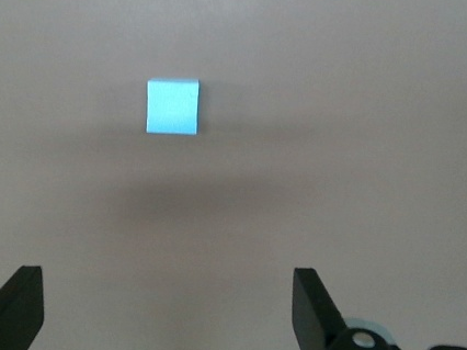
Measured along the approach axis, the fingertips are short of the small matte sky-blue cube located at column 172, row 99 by 37.4 cm.
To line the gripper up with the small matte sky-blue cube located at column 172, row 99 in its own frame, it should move 2.0 cm left and 5.0 cm up.
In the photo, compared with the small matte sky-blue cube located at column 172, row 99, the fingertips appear lower.
